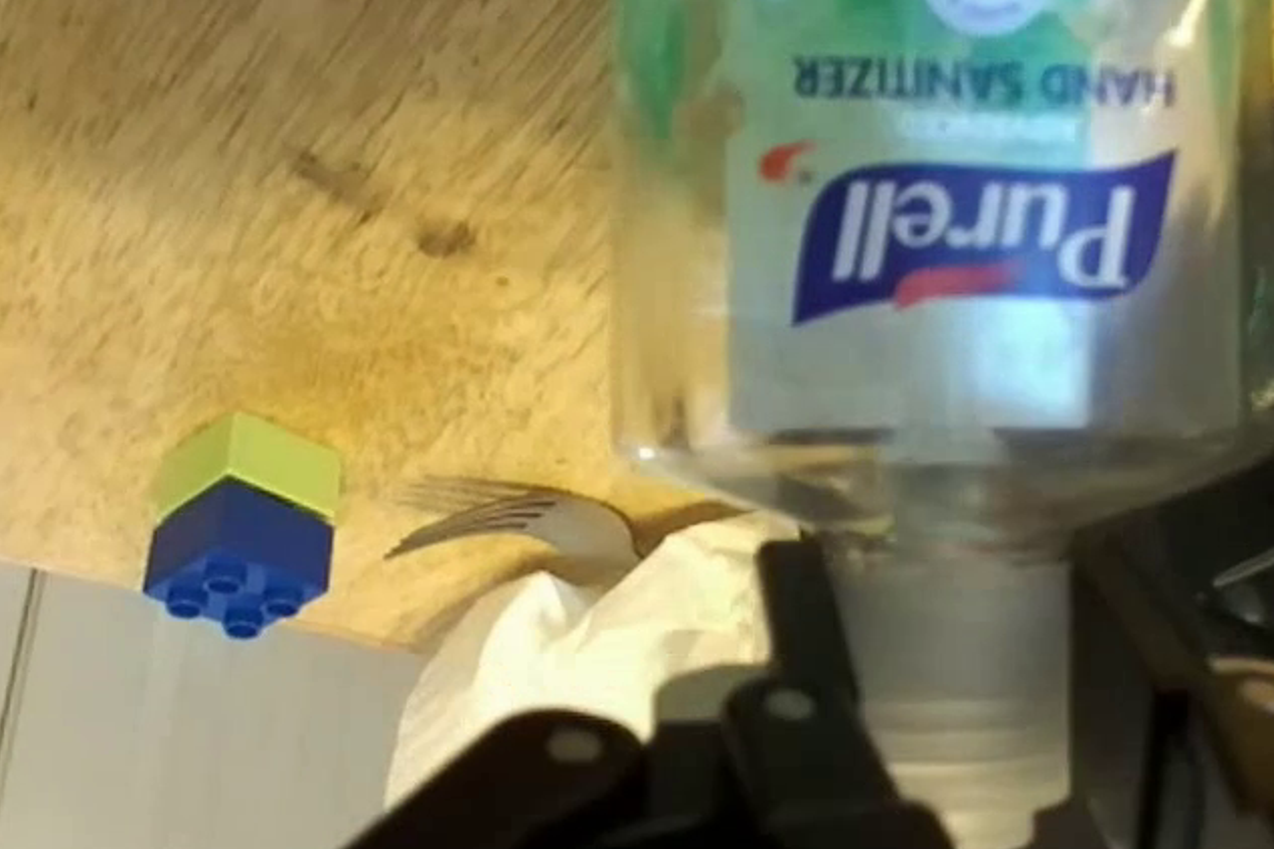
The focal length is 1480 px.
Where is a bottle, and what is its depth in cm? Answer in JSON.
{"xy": [954, 230], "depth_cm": 13.9}
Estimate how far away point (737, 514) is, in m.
0.43
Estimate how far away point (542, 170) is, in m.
0.31
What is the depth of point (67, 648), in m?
1.62
